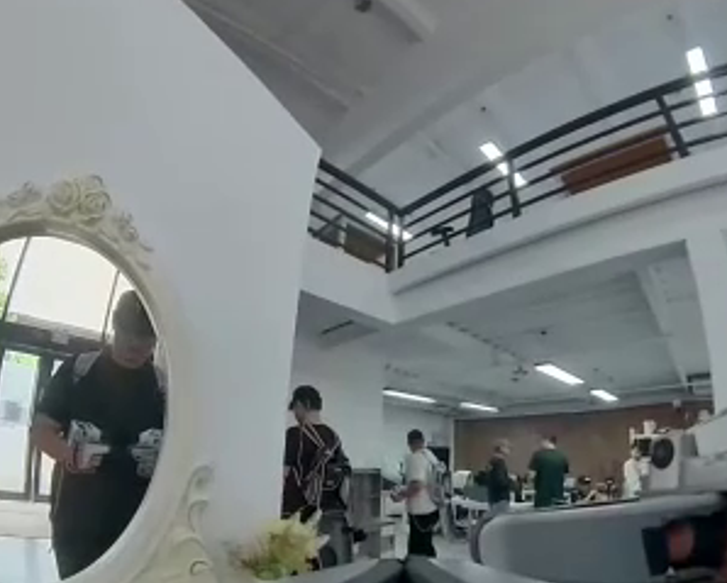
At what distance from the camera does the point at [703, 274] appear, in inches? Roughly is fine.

Maybe 59 inches.

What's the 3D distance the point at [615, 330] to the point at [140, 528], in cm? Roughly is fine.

Roughly 412 centimeters.

